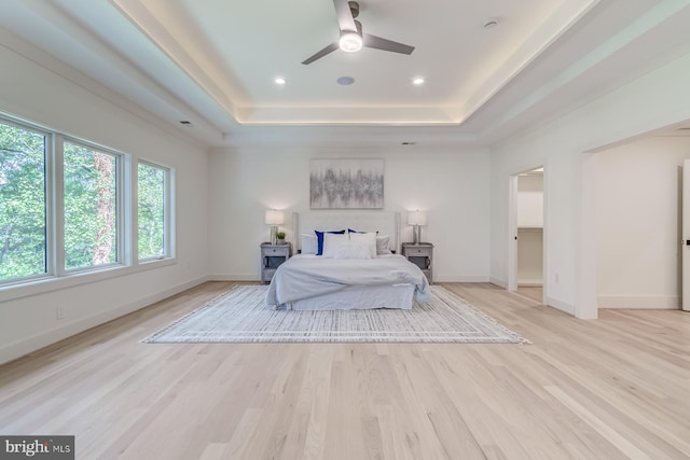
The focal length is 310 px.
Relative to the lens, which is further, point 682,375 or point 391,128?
point 391,128

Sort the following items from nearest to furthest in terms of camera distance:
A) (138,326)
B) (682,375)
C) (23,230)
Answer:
(682,375) < (23,230) < (138,326)

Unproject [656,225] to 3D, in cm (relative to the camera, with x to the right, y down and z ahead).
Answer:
(401, -6, 402)

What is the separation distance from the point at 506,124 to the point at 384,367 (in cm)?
389

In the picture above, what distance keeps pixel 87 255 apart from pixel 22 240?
74 centimetres

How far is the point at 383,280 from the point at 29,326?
3.36m

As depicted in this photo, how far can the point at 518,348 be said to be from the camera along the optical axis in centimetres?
274

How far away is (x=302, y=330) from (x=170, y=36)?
3.10m

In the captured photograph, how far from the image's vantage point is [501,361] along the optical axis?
8.16 feet

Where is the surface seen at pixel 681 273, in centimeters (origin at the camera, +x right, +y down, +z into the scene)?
(431, 55, 400)

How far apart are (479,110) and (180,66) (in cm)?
363

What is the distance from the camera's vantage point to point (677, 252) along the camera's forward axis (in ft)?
13.2

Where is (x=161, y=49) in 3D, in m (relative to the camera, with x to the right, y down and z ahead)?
(-1.61, -1.59, 2.74)

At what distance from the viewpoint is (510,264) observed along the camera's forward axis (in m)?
5.19

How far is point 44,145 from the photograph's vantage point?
291 cm

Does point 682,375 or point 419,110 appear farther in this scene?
point 419,110

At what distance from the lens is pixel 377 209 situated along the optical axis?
6016mm

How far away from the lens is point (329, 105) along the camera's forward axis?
15.9ft

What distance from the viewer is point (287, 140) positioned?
5516 mm

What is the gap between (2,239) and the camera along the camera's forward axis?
8.40ft

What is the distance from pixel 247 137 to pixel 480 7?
3968mm

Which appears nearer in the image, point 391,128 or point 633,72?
point 633,72

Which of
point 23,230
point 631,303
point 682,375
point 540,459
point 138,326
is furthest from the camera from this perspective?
point 631,303
